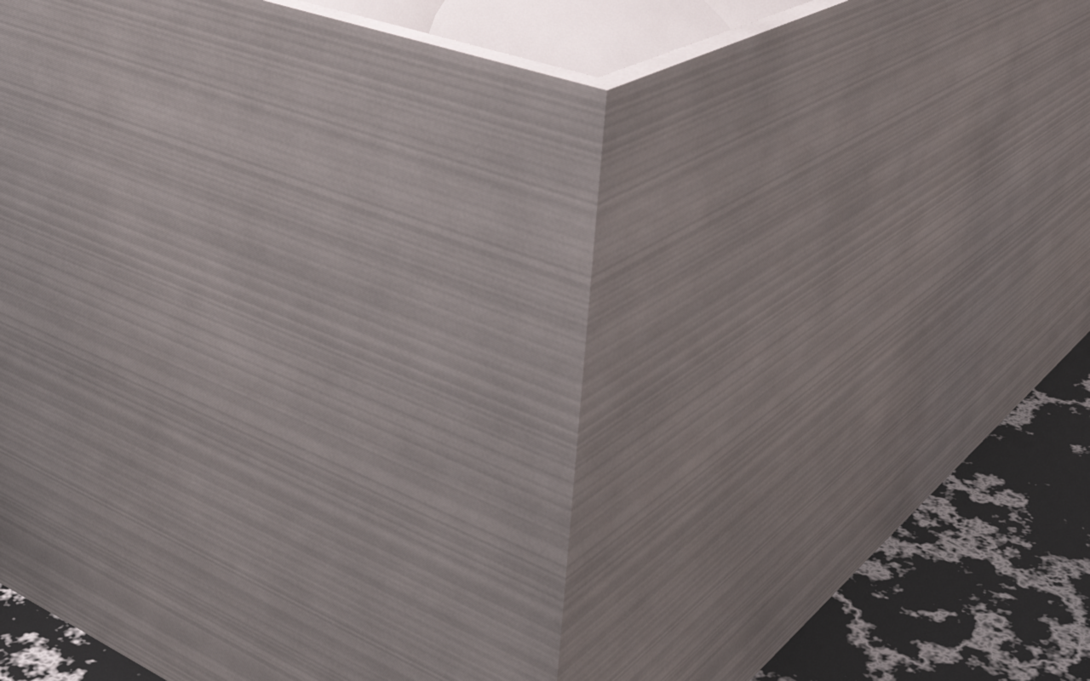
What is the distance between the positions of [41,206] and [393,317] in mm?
129

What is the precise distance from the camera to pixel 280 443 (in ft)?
1.347

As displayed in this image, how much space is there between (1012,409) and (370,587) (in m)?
0.370

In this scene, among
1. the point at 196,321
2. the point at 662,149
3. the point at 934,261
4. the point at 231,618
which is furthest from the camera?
the point at 934,261

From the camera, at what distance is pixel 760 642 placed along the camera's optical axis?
49.5 centimetres

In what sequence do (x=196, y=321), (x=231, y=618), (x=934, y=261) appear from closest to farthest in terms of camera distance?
(x=196, y=321) → (x=231, y=618) → (x=934, y=261)

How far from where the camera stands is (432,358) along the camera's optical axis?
1.207 feet

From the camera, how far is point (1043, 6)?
540 millimetres

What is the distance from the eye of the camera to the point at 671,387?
0.383 m

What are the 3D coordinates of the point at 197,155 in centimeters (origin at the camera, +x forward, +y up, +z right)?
(39.2, 4.7, -8.8)

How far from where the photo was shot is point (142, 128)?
1.316 ft

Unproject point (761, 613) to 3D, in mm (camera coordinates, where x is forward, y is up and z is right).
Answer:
(488, -86, 68)

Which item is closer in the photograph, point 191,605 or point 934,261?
point 191,605

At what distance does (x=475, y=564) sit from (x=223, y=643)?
0.111 meters

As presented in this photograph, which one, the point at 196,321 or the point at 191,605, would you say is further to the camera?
the point at 191,605

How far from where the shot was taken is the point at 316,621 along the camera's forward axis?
0.427m

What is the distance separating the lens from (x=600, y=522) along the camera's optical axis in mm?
373

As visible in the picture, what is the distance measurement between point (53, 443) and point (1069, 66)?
391 mm

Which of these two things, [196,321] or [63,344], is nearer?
[196,321]

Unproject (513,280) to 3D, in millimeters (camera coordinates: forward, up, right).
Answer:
(345, 13, -7)

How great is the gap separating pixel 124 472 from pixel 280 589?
0.064 m

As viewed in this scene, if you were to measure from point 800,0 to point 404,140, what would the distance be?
1.070 feet

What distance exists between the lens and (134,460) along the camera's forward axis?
0.452 m
